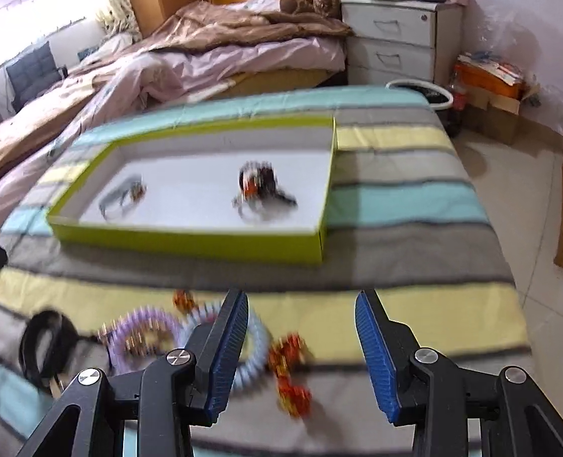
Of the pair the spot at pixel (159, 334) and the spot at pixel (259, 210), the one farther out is the spot at pixel (259, 210).
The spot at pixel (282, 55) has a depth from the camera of 93.5 cm.
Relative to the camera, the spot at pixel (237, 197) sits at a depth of 26.6 cm.
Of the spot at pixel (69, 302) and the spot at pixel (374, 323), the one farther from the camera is the spot at pixel (69, 302).
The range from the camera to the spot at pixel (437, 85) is 99.2 cm.
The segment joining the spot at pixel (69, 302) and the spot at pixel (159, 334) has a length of 10.6 cm.
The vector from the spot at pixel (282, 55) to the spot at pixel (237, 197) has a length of 87.2 cm.
